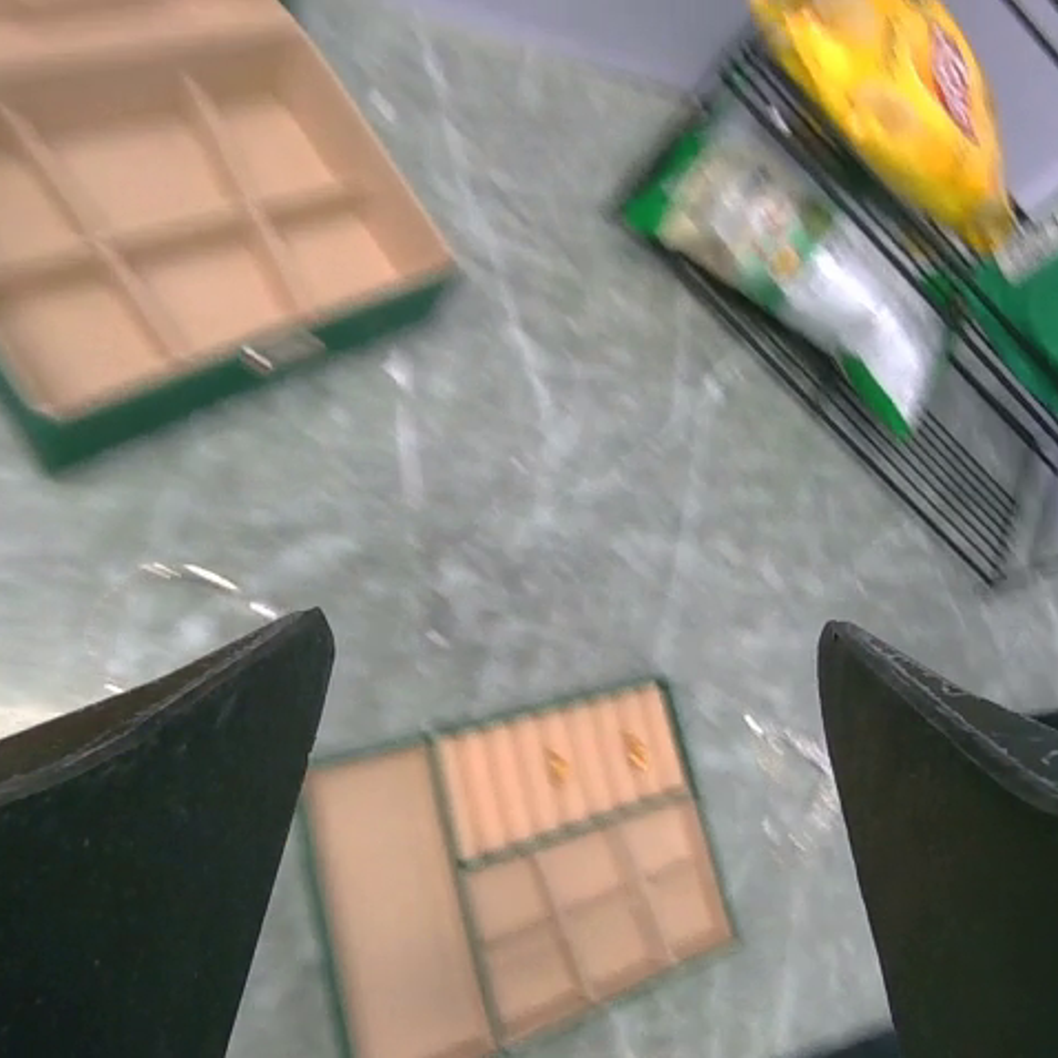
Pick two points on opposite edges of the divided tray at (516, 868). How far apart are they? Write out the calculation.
True size ~ 21.5 cm
Edges: (326, 930), (702, 830)
Size in the image = sqrt((702 - 326)**2 + (930 - 830)**2) = 389 px
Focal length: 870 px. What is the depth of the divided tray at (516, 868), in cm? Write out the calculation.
Distance from the camera = focal length * true size / size in the image = 870 * 21.5 / 389 = 48.1 cm
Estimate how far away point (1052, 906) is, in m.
0.071
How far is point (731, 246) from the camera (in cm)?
59.0
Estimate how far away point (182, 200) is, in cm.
48.3
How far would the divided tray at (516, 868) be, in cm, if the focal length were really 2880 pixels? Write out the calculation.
Distance from the camera = focal length * true size / size in the image = 2880 * 21.5 / 389 = 159.2 cm
